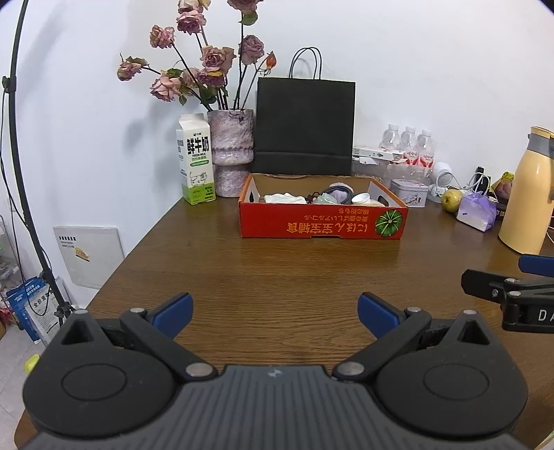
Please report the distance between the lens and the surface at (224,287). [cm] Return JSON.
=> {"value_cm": 35.5}
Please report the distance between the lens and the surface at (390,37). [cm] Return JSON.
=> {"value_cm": 57.5}
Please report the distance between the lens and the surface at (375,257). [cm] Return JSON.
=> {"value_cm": 42.9}
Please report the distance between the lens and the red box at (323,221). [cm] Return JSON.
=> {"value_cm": 46.9}
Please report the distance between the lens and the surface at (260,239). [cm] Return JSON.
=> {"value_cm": 48.1}
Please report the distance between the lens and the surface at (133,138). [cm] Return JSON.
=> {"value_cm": 73.6}
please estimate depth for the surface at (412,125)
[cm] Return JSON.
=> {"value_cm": 69.6}
